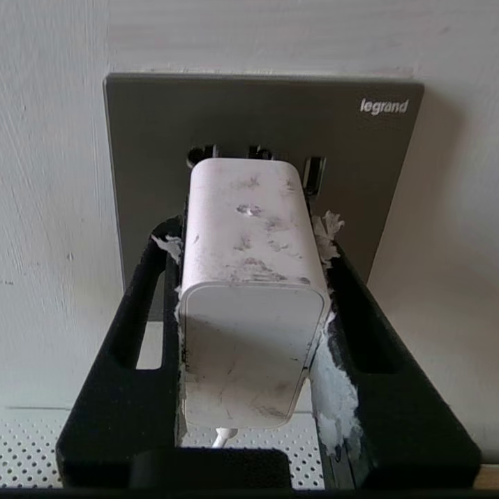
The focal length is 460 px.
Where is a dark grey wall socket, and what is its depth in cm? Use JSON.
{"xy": [340, 119], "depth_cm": 12.6}
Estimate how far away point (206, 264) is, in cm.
8.8
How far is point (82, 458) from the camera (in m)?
0.065
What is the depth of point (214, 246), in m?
0.092
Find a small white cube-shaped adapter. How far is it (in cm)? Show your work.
Position in the image: (253, 309)
Endpoints: (181, 290), (329, 298)
Apparent span = √((329 − 181)² + (298 − 290)²) = 148 px
Actual span ≈ 2.8 cm
Depth = focal length × actual span ÷ apparent span = 460 × 2.8 ÷ 148 = 8.7 cm
